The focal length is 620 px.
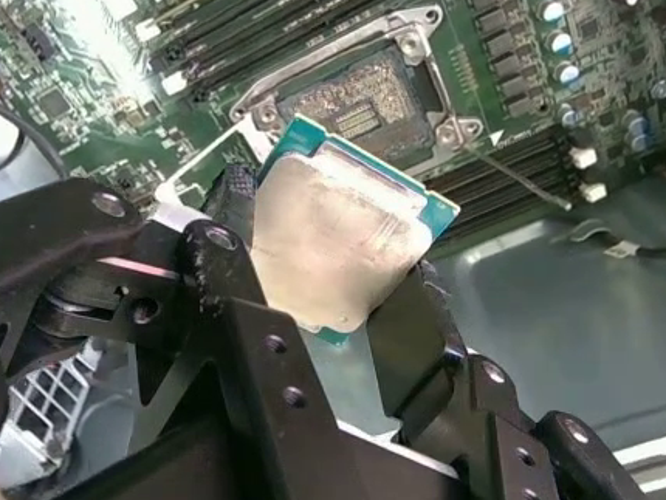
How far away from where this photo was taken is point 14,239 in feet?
0.269

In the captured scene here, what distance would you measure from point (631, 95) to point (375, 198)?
0.207 meters

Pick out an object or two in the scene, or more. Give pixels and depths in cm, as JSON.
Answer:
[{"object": "cpu", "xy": [336, 239], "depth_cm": 14.6}]

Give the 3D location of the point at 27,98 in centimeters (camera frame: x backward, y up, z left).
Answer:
(-27.8, 7.1, 14.2)

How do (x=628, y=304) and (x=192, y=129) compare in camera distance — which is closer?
(x=628, y=304)

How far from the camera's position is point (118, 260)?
0.325 feet

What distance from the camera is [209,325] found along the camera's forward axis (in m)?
0.090

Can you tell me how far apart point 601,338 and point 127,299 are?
213 mm

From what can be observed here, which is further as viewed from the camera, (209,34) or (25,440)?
(25,440)

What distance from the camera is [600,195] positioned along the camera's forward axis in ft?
0.985

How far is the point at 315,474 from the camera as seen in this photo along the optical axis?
6.7 cm

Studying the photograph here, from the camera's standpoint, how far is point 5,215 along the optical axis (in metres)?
0.085

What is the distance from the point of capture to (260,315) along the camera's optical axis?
0.298 ft

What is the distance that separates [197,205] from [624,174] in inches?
8.37

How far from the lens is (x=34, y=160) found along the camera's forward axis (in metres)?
0.308

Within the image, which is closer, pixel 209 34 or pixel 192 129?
pixel 209 34

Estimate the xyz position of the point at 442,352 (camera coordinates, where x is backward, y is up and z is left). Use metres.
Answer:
(-0.127, -0.021, -0.022)

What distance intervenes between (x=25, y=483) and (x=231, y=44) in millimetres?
244
